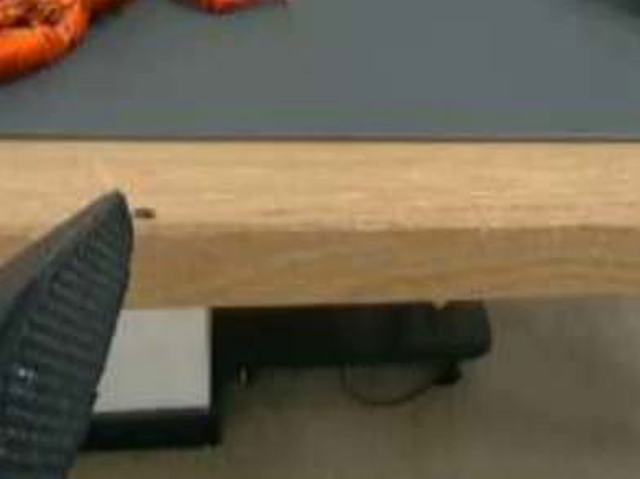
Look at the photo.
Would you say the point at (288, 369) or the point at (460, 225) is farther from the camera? The point at (288, 369)
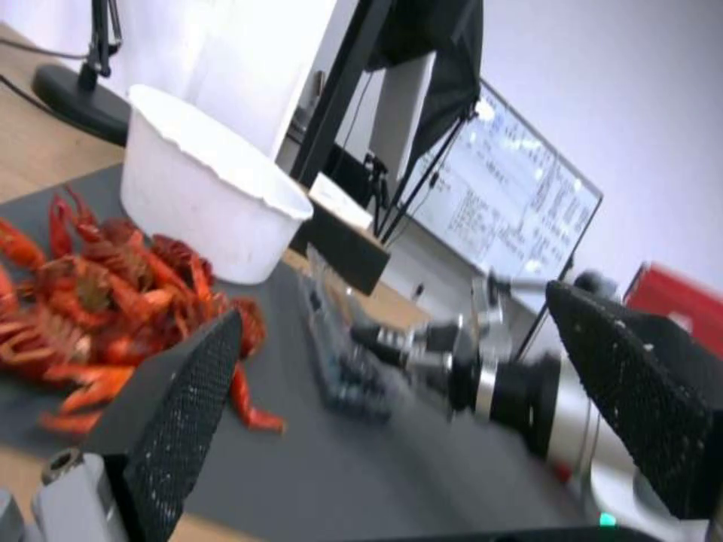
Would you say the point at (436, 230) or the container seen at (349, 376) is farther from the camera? The point at (436, 230)
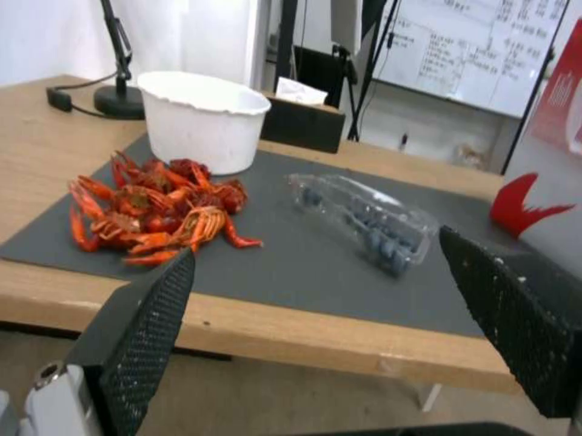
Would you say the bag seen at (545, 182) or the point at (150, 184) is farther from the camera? The bag seen at (545, 182)
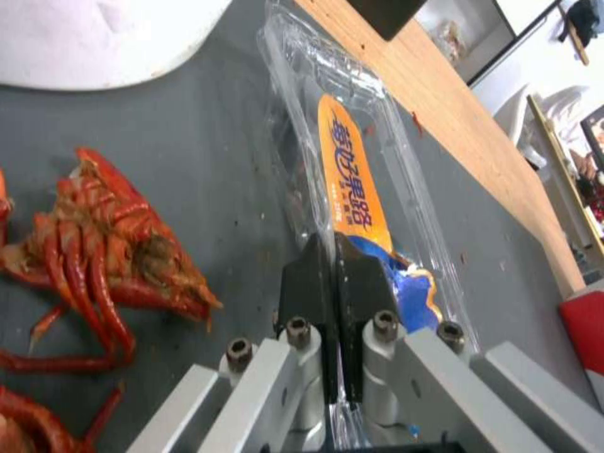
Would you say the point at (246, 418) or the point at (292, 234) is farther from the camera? The point at (292, 234)
